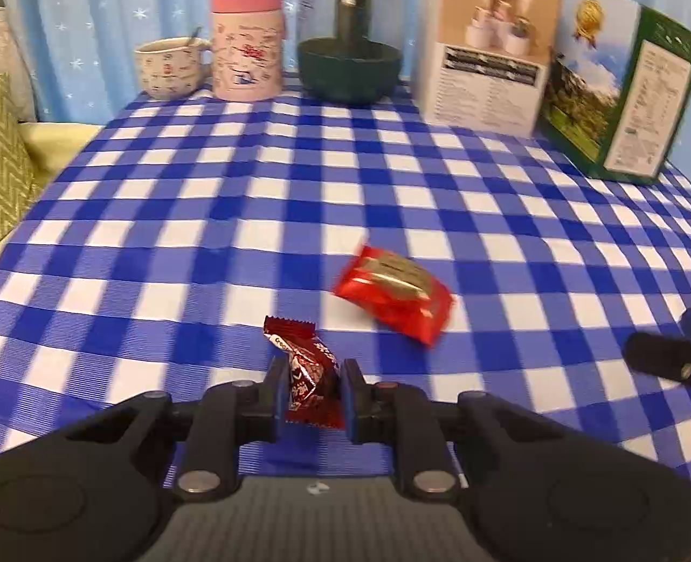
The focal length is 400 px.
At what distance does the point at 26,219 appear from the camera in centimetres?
24.7

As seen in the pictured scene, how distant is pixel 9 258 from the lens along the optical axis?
21.9 cm

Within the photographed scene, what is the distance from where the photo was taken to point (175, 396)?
0.177m

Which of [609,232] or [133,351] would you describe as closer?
[133,351]

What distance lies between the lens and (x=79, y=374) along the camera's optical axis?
17.5cm

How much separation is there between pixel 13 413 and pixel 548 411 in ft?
0.933

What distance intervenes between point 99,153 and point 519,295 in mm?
379

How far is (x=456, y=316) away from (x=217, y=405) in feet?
0.559

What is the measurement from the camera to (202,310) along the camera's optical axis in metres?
0.213

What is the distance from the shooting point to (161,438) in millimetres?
79

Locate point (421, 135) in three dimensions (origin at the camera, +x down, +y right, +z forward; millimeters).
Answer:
(-145, 78, 383)

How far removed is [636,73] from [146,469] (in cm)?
45.3

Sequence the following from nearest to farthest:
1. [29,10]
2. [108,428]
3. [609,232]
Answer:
[108,428], [609,232], [29,10]

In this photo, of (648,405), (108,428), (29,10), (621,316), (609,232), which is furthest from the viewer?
(29,10)

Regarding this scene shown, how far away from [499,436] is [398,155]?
30.9 cm

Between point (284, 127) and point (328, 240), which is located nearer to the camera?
point (328, 240)

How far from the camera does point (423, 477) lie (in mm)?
63

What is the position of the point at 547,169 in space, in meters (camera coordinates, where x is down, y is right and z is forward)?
(-0.112, 0.209, 0.364)

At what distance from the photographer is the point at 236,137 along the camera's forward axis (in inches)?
13.77

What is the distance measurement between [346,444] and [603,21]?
1.433 feet

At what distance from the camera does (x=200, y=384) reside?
0.183m

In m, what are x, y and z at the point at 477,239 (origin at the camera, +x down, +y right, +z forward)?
(-0.029, 0.094, 0.275)

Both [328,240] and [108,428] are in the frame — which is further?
[328,240]
